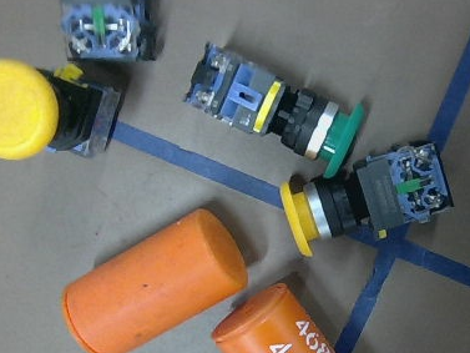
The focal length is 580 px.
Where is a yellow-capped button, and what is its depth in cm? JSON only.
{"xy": [6, 99], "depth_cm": 22.0}
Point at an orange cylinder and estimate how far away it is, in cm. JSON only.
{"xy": [272, 343], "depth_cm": 27.6}
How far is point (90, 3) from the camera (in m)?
0.256
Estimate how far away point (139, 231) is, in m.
0.310
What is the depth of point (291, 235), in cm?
30.9
